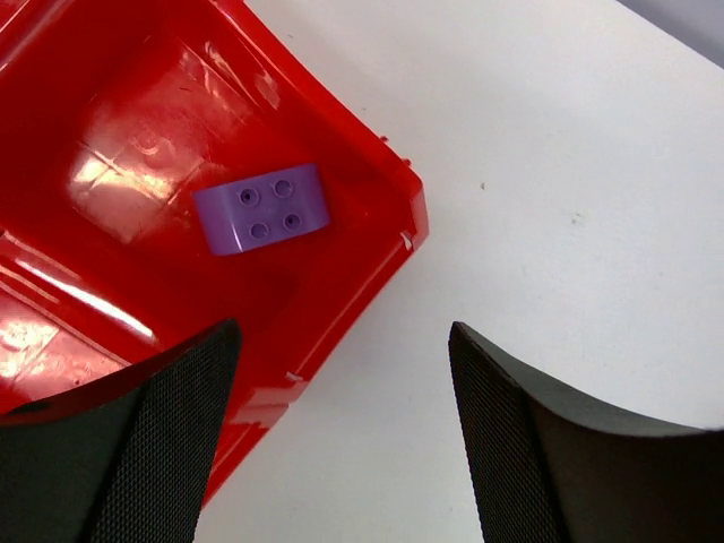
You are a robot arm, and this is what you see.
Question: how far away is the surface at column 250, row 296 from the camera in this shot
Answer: 248 mm.

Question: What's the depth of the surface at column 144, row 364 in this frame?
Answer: Approximately 102 mm.

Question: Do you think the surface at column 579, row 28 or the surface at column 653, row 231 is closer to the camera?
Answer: The surface at column 579, row 28 is nearer the lens.

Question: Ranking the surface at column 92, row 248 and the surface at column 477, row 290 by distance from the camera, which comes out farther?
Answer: I think the surface at column 477, row 290.

